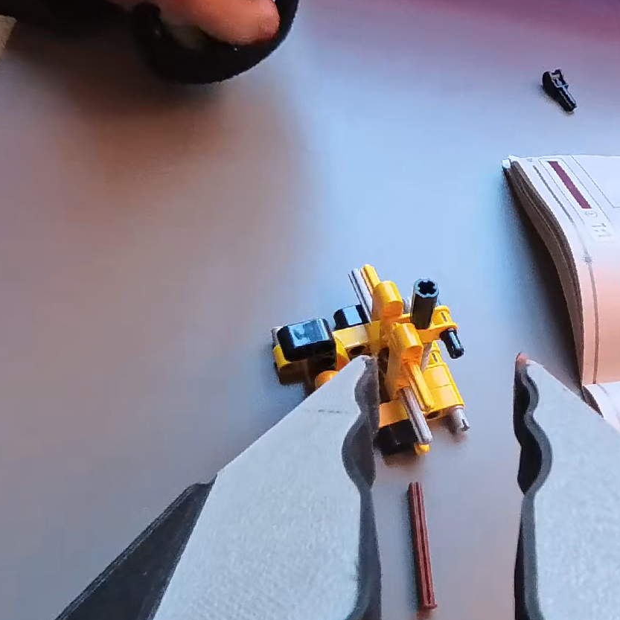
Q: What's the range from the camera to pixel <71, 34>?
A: Around 327 mm.
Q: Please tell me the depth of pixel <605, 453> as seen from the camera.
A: Around 90 mm.
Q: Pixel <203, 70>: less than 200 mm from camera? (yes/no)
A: No.
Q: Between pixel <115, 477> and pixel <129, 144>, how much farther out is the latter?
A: Around 89 mm.
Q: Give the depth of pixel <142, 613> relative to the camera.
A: Around 74 mm.
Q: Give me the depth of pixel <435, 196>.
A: Around 264 mm.
